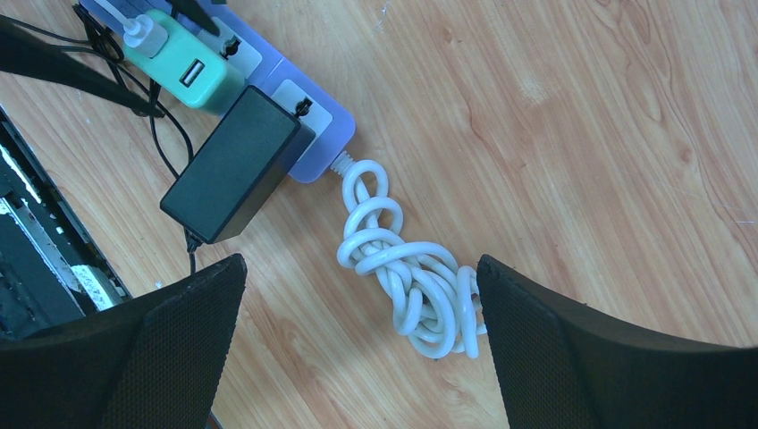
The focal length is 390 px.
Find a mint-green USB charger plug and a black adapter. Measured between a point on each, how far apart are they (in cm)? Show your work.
Mint-green USB charger plug: pixel (190, 71), depth ≈ 16.3 cm
Black adapter: pixel (259, 140), depth ≈ 17.0 cm
Difference in the image plane ≈ 4.0 cm
Depth difference = 17.0 - 16.3 = 0.7 cm
Straight-line distance = √(difference in the image plane² + depth difference²) = √(4.0² + 0.7²) = 4.1 cm
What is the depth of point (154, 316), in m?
0.087
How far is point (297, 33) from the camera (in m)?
0.237
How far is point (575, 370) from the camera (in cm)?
7.6
